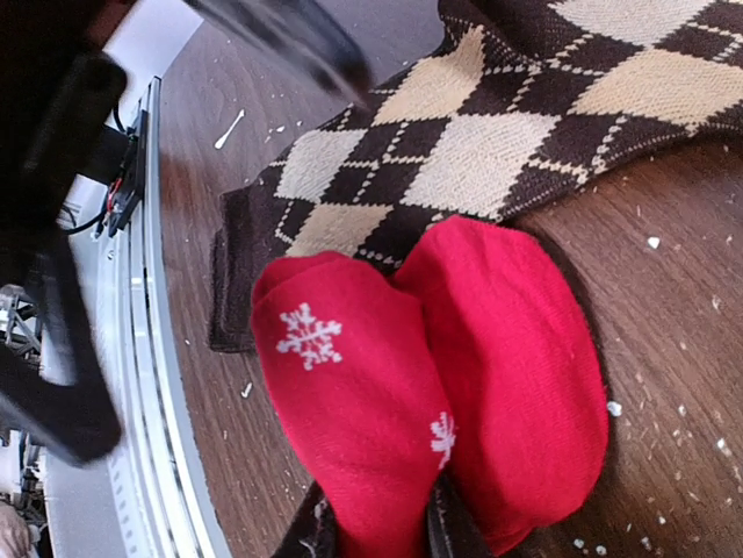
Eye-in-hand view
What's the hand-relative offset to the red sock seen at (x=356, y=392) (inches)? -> 0.2 inches left, 1.5 inches up and 0.2 inches back to reach the red sock seen at (x=356, y=392).
